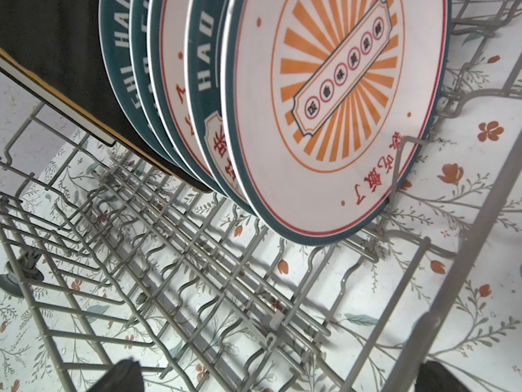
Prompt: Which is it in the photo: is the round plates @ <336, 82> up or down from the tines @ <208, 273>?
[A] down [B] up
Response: [B] up

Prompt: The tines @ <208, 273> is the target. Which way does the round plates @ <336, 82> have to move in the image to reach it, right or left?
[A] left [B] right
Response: [A] left

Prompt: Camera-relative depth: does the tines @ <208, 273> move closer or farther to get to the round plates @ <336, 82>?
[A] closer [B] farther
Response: [A] closer

